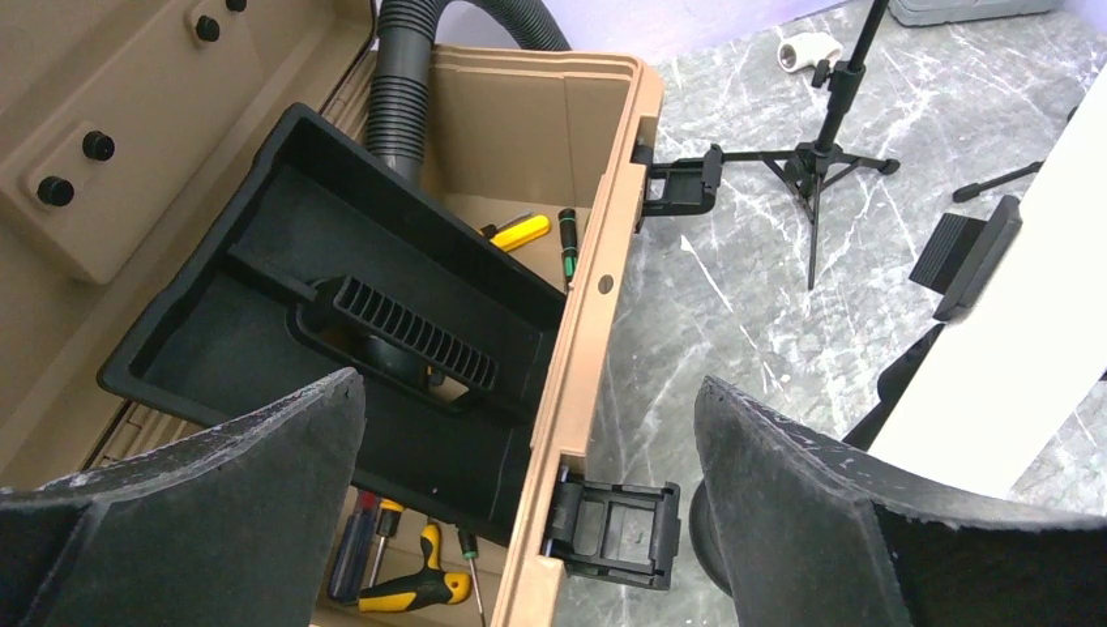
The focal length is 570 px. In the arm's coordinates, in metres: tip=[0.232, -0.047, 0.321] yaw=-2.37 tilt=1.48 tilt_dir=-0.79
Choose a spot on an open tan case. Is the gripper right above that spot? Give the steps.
Open tan case: at (594, 248)
Spot straight below the gripper: (569, 530)
Offset right in the image: about 0.019 m
Offset up in the image: about 0.159 m
Image right, in the arm's axes = (cos(yaw), sin(yaw)) = (cos(-2.37), sin(-2.37)) = (-0.717, -0.697)
Image up, in the arm's axes = (-sin(yaw), cos(yaw)) = (0.697, -0.717)
Move = offset right * image right + offset up * image up = 0.019 * (-0.717, -0.697) + 0.159 * (0.697, -0.717) = (0.097, -0.127) m
New position = tip + move = (0.232, -0.047) + (0.097, -0.127) = (0.329, -0.174) m
Length of the move = sqrt(0.097^2 + (-0.127)^2) = 0.160 m
Lined up (within 0.02 m)? 0.160 >= 0.02, so no
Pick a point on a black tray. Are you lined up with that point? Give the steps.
Black tray: at (261, 327)
Spot straight below the gripper: (569, 530)
Offset right in the image: about -0.189 m
Offset up in the image: about 0.120 m
Image right, in the arm's axes = (cos(yaw), sin(yaw)) = (cos(-2.37), sin(-2.37)) = (-0.717, -0.697)
Image up, in the arm's axes = (-sin(yaw), cos(yaw)) = (0.697, -0.717)
Move = offset right * image right + offset up * image up = -0.189 * (-0.717, -0.697) + 0.120 * (0.697, -0.717) = (0.219, 0.046) m
New position = tip + move = (0.232, -0.047) + (0.219, 0.046) = (0.451, -0.001) m
Length of the move = sqrt(0.219^2 + 0.046^2) = 0.224 m
Lined up (within 0.02 m)? 0.224 >= 0.02, so no
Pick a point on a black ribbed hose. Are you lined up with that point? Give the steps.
Black ribbed hose: at (398, 92)
Spot straight below the gripper: (569, 530)
Offset right in the image: about -0.127 m
Offset up in the image: about 0.322 m
Image right, in the arm's axes = (cos(yaw), sin(yaw)) = (cos(-2.37), sin(-2.37)) = (-0.717, -0.697)
Image up, in the arm's axes = (-sin(yaw), cos(yaw)) = (0.697, -0.717)
Move = offset right * image right + offset up * image up = -0.127 * (-0.717, -0.697) + 0.322 * (0.697, -0.717) = (0.315, -0.142) m
New position = tip + move = (0.232, -0.047) + (0.315, -0.142) = (0.547, -0.189) m
Length of the move = sqrt(0.315^2 + (-0.142)^2) = 0.346 m
Lined up (within 0.02 m)? 0.346 >= 0.02, so no
